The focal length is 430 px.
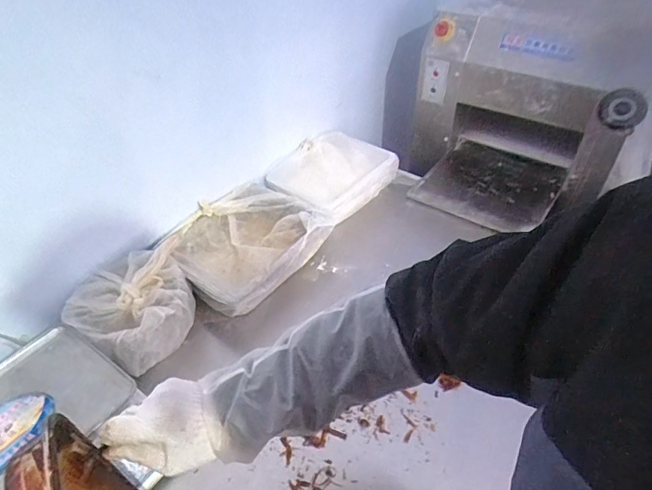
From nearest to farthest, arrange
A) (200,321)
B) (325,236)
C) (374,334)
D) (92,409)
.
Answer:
(374,334)
(92,409)
(200,321)
(325,236)

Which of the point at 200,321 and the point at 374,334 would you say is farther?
the point at 200,321

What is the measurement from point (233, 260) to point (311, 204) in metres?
0.239

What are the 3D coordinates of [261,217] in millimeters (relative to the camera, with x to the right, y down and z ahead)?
(-160, -68, 1064)

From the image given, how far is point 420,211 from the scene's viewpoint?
1.195 meters

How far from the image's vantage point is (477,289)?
0.355 meters

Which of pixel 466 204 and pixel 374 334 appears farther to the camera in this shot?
pixel 466 204

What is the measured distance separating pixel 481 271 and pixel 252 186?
2.796 ft

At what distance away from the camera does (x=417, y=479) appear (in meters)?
0.682

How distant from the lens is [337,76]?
1.139 m

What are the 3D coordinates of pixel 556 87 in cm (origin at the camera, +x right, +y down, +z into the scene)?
(57.4, -39.2, 106.3)

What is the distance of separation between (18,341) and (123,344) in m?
0.193

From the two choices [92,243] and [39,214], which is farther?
[92,243]

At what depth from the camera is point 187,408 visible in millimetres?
442

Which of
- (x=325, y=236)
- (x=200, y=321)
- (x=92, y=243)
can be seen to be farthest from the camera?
(x=325, y=236)

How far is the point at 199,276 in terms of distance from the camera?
0.891 metres

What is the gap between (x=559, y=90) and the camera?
107.5 centimetres

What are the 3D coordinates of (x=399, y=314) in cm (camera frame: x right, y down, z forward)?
(7.1, 6.7, 41.6)

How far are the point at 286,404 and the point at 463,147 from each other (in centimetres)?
120.1

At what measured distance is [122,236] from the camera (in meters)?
0.881

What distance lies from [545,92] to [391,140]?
0.481 meters

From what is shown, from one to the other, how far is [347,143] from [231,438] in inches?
38.04

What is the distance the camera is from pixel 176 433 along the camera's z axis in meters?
0.423
